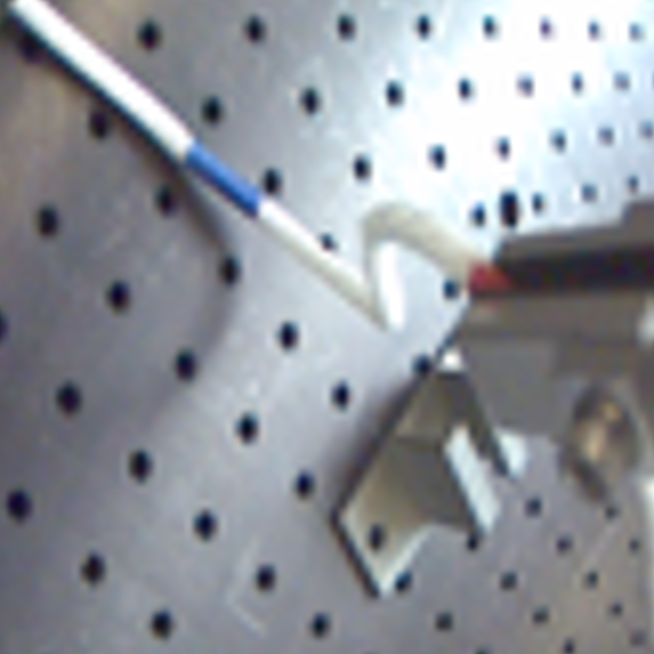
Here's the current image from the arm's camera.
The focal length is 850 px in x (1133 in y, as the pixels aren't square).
Q1. Which is nearer to the camera, would you say: the spot at pixel (36, 431) or the spot at pixel (254, 359)?
A1. The spot at pixel (36, 431) is closer to the camera.

Q2. Which one is less deep in the scene, the spot at pixel (302, 617) or the spot at pixel (109, 440)?
A2. The spot at pixel (109, 440), I think.

Q3. Tell me how much more distant the spot at pixel (246, 327) is than the spot at pixel (12, 440).
A3. The gap is 4.1 centimetres.

Q4. Looking at this photo, what's the depth of the spot at pixel (189, 448)?
A4. 23.2 centimetres, roughly.

Q5. Straight-line distance, the spot at pixel (12, 440) to the spot at pixel (109, 440)?
A5. Looks like 2.7 centimetres.

